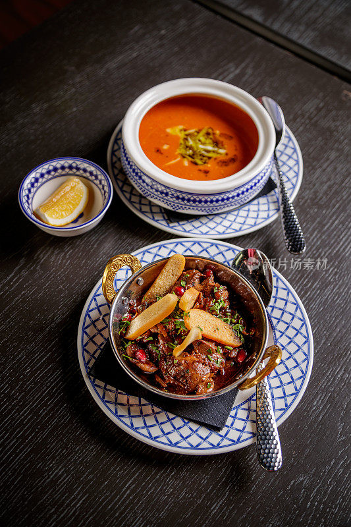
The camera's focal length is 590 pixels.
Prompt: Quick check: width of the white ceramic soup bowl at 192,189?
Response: approx. 191 millimeters

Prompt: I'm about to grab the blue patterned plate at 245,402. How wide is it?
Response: approx. 264 millimeters

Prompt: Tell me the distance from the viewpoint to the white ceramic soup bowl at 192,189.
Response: approx. 725 millimeters

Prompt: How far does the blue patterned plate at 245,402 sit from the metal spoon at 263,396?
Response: approx. 24 millimeters

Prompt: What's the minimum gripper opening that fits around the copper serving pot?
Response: approx. 164 millimeters

